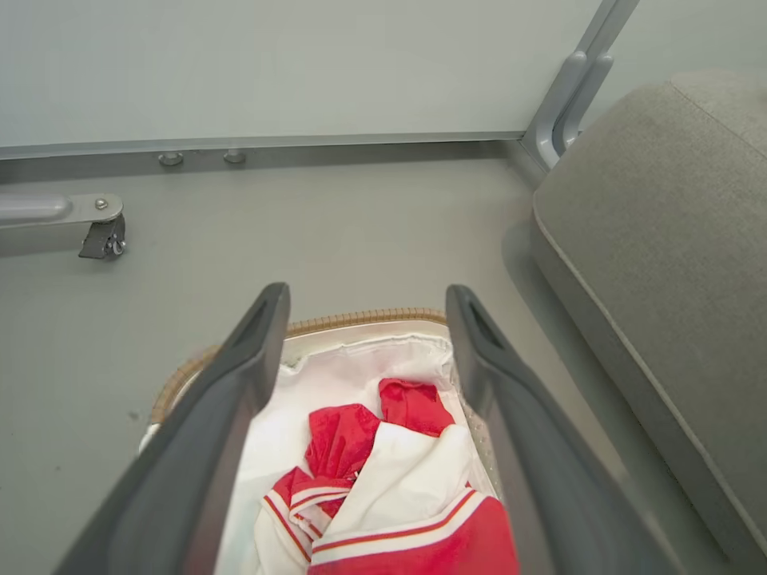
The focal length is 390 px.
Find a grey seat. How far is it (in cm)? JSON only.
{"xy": [725, 264], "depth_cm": 33.6}
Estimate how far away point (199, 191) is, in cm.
61.8
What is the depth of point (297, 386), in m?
0.376
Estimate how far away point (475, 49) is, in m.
0.582
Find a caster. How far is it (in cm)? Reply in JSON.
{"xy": [105, 238], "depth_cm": 47.6}
